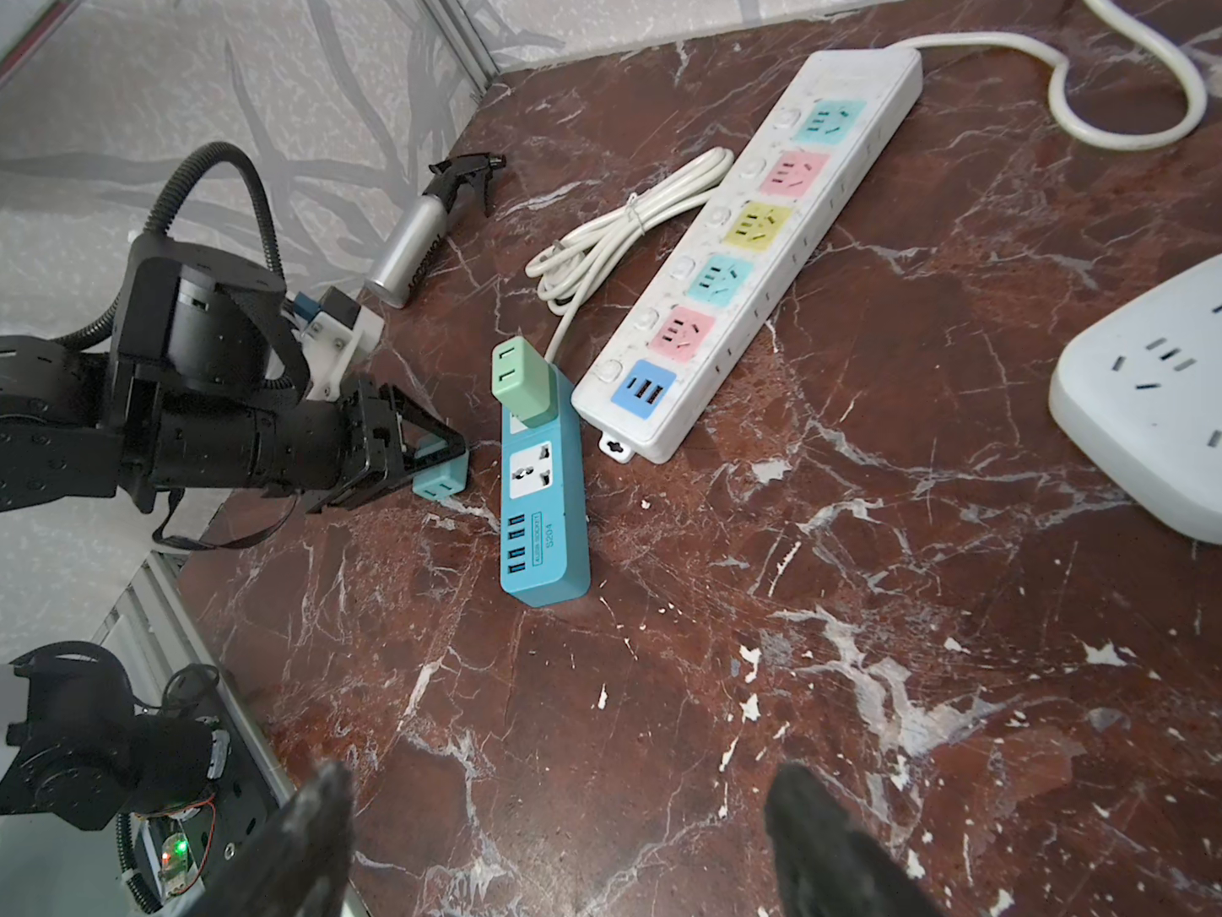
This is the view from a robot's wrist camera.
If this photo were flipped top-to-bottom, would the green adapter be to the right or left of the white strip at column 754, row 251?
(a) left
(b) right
(a) left
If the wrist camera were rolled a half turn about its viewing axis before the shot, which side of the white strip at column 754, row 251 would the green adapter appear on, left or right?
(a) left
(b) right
(b) right
